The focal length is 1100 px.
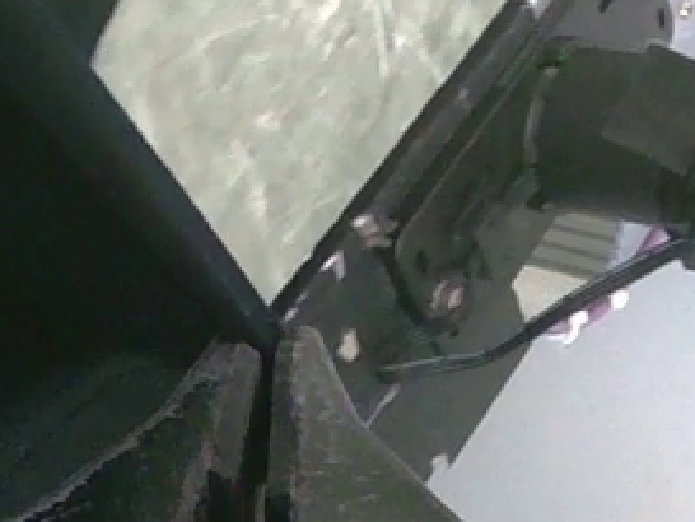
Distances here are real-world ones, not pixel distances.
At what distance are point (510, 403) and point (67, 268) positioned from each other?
252 mm

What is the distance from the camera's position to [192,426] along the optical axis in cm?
10.4

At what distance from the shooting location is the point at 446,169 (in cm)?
38.4

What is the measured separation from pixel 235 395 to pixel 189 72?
0.654 ft

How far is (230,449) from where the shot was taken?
10.0 centimetres

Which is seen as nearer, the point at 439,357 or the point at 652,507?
the point at 439,357

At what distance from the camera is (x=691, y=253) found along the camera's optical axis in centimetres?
37.3

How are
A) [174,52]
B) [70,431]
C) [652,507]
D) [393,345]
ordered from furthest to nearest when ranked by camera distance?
[652,507] → [393,345] → [174,52] → [70,431]

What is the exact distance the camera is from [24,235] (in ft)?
0.835

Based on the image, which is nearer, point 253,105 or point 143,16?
point 143,16

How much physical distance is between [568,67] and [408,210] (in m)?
0.085

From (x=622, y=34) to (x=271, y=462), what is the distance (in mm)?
399

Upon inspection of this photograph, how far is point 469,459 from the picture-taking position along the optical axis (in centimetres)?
45.1

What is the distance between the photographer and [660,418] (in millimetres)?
601

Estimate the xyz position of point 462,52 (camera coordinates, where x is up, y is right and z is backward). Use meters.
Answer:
(0.075, 0.041, -0.392)

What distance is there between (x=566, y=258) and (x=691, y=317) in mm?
183

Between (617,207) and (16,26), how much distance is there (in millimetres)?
233

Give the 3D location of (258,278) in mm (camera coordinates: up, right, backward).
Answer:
(-5, -28, -337)

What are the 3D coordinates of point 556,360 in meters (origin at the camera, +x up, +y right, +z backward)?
(-0.044, 0.092, -0.492)

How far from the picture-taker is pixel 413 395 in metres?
0.408

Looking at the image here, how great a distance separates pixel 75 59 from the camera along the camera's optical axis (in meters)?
0.261

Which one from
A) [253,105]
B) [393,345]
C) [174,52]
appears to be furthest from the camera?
[393,345]
